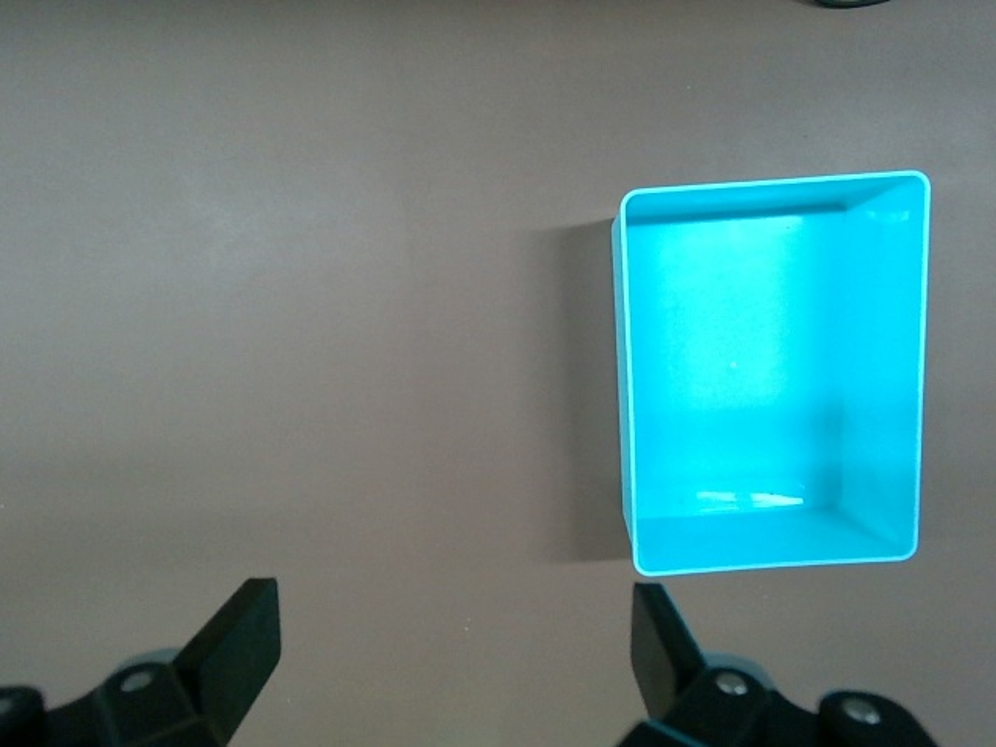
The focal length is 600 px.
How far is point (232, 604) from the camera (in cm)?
13.2
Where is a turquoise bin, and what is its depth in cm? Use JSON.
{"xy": [772, 296], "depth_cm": 57.6}
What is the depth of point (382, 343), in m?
0.59
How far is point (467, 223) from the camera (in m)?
0.57
